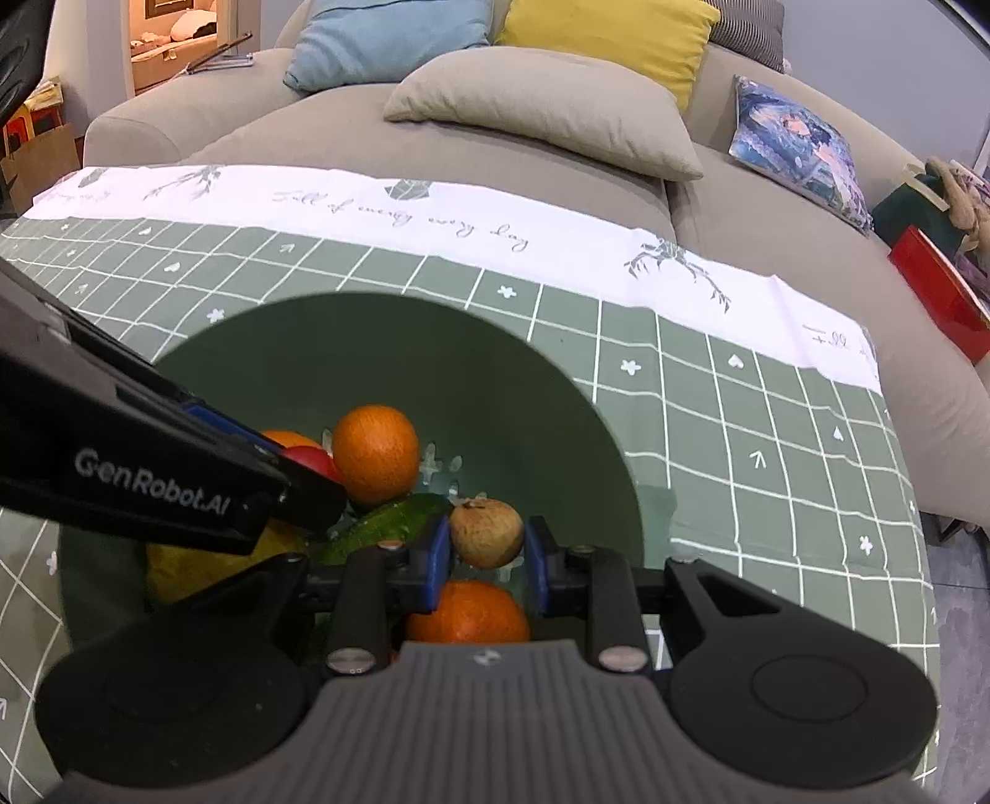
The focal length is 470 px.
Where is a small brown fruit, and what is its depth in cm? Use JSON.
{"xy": [486, 532], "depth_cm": 14.8}
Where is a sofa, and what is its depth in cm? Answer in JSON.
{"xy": [495, 167], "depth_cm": 48.9}
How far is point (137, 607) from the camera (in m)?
0.12
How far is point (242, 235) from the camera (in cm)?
35.3
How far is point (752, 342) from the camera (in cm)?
34.9
